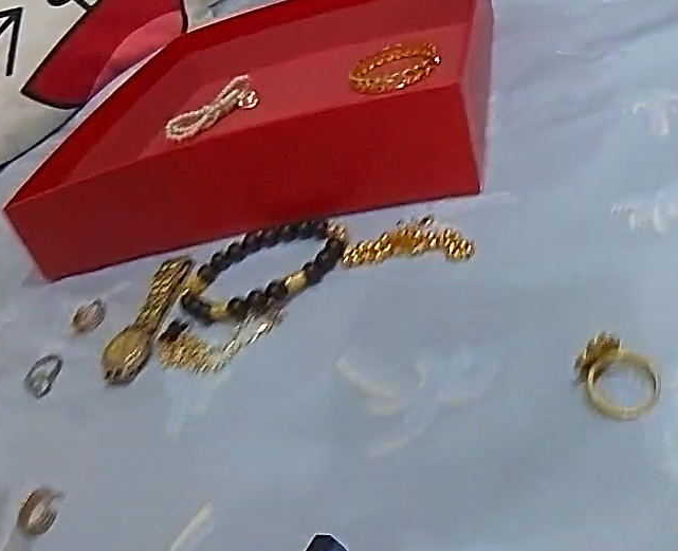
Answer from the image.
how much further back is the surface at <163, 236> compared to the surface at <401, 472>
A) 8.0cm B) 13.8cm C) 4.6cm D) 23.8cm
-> B
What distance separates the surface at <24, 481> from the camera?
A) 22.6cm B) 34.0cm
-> A
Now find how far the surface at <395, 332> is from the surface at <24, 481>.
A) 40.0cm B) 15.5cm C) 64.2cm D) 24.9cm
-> B
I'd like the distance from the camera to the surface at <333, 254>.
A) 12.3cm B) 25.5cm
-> B
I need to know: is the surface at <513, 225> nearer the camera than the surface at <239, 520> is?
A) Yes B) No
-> B
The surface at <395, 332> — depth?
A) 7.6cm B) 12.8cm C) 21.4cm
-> C
